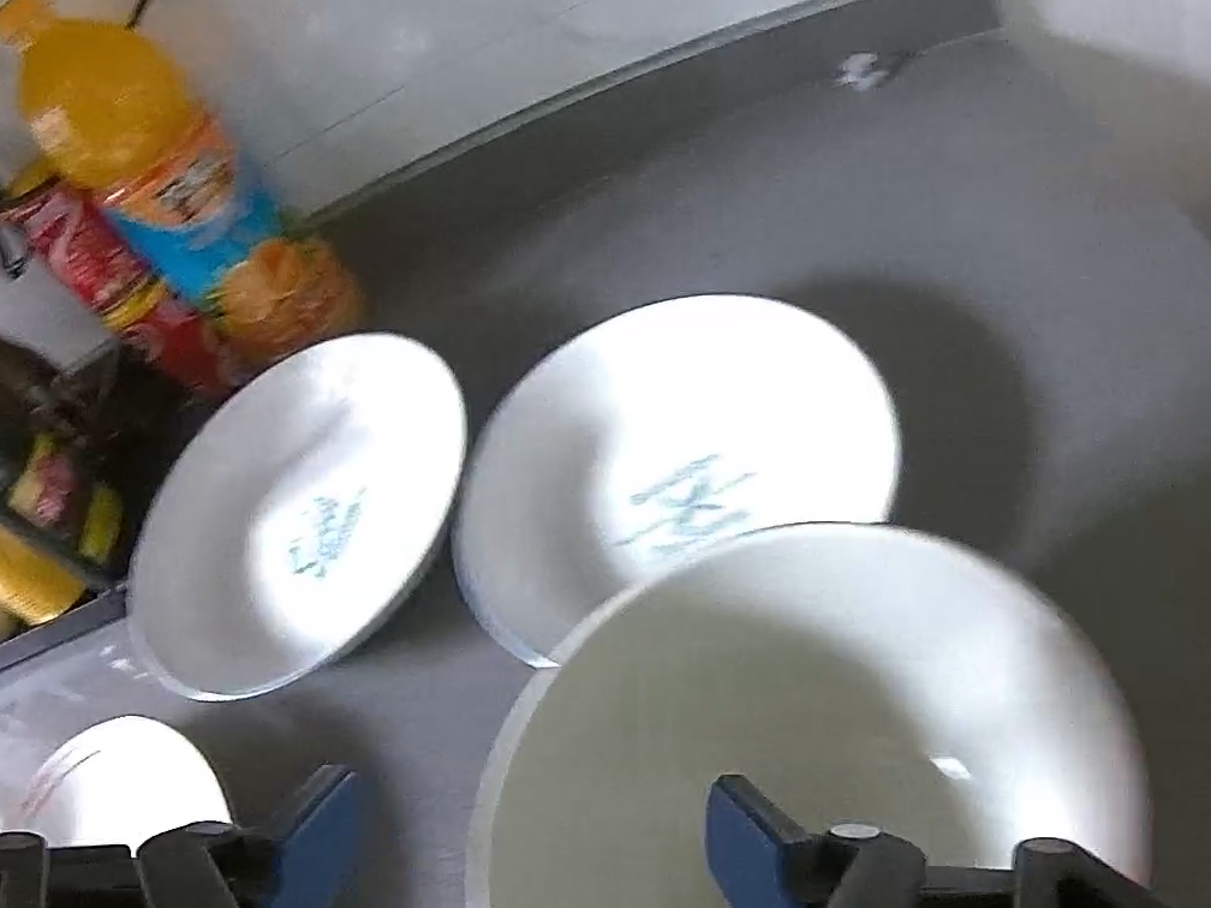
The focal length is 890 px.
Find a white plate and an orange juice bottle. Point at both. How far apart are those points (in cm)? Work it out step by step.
White plate: pixel (695, 422), depth ≈ 37.9 cm
Orange juice bottle: pixel (114, 113), depth ≈ 37.0 cm
Offset in the image plane ≈ 32.6 cm
Depth offset = 37.9 − 37.0 = 0.9 cm
Distance = √(offset in the image plane² + depth offset²) = √(32.6² + 0.9²) = 32.6 cm
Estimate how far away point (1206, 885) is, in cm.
21.5
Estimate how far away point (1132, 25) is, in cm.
42.6
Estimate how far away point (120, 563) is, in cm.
49.8
